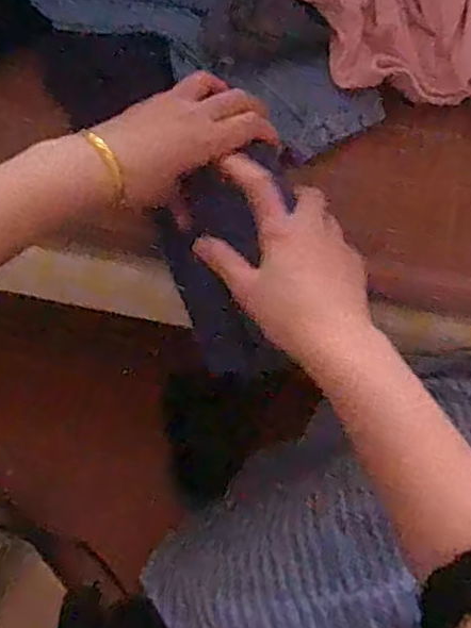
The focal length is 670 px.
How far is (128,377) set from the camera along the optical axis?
0.925 metres

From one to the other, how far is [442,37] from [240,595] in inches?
17.02

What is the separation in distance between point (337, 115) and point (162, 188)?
0.177 meters

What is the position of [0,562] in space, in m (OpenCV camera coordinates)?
(-0.272, 0.280, 0.848)

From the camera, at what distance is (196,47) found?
0.537 m

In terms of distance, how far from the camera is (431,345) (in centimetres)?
47.8

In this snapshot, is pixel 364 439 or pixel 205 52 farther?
pixel 205 52

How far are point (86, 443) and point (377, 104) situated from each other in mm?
612

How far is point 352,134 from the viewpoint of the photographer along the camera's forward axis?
1.703 ft

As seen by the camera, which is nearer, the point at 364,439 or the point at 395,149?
the point at 364,439

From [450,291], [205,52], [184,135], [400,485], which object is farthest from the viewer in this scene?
[205,52]

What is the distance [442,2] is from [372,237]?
20.0 centimetres

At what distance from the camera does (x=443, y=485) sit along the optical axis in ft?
1.084

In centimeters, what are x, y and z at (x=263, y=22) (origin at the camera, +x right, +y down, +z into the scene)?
(2.3, -24.2, 52.0)

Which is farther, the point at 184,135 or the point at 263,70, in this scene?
the point at 263,70

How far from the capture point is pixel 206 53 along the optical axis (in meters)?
0.536

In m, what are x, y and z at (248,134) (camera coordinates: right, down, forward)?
(0.009, -0.127, 0.452)

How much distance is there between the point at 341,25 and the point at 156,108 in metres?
0.185

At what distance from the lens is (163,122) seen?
1.404 feet

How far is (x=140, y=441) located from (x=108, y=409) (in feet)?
0.212

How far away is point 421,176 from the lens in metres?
0.511

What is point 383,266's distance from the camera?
49.6cm

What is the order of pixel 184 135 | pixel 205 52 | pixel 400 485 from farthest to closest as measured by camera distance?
pixel 205 52, pixel 184 135, pixel 400 485
